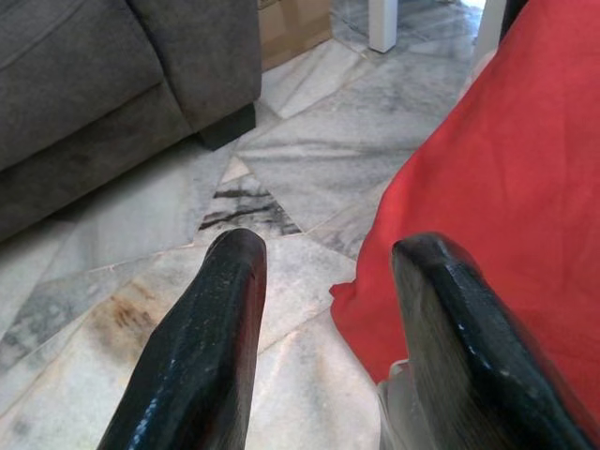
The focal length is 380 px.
Q: how far point column 351, row 149 from point column 550, row 160
Measure in centimeters. Answer in a sentence.
A: The direct distance between point column 351, row 149 and point column 550, row 160 works out to 53.5 cm.
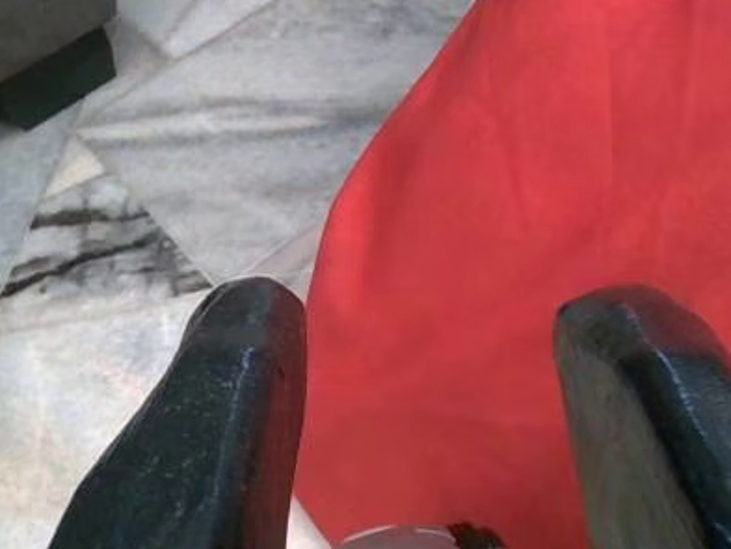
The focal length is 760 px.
Q: how far point column 713, row 451 from point column 404, row 441
Measure in centimeters. Answer in a sentence.
A: The direct distance between point column 713, row 451 and point column 404, row 441 works out to 35.6 cm.
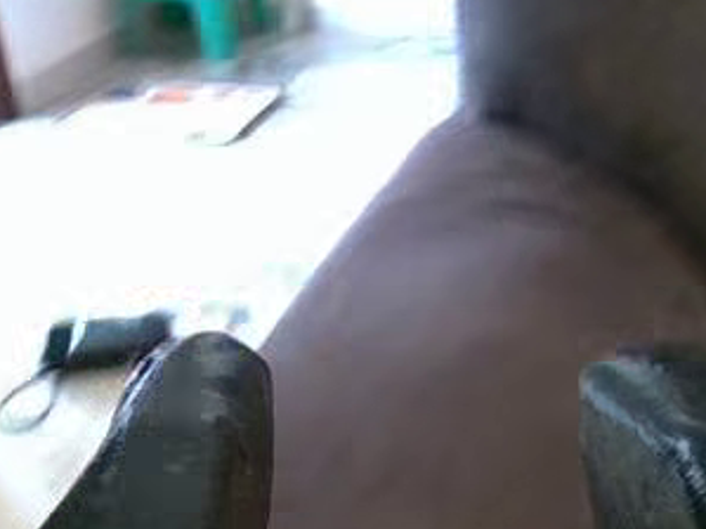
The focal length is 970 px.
Q: how far point column 593, row 48 from point column 678, row 201
Measure in centimeters. Answer in a sentence.
A: The direct distance between point column 593, row 48 and point column 678, row 201 works out to 14.1 cm.
